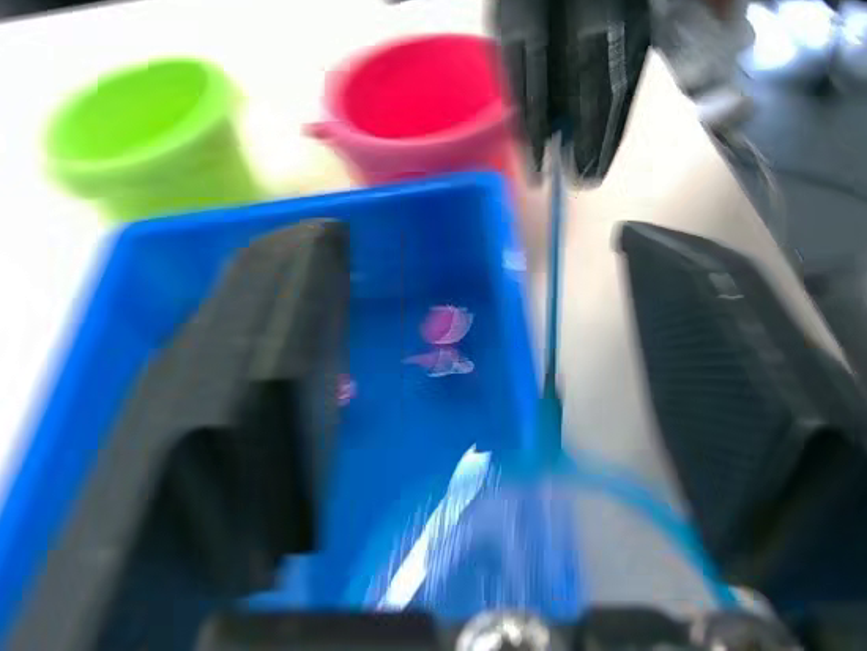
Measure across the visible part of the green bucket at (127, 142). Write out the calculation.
Actual size ≈ 10.2 cm
Edge pixels: (48, 155), (233, 126)
Size in the image = √((233 − 48)² + (155 − 126)²) = 187 px
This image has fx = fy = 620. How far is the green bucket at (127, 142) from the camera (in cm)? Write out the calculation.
Depth = focal length × actual size ÷ size in the image = 620 × 10.2 ÷ 187 = 33.8 cm
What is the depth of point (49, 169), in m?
0.328
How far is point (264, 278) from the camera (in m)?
0.069
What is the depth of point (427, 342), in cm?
30.9
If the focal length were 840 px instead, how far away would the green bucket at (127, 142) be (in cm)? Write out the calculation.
Depth = focal length × actual size ÷ size in the image = 840 × 10.2 ÷ 187 = 45.8 cm
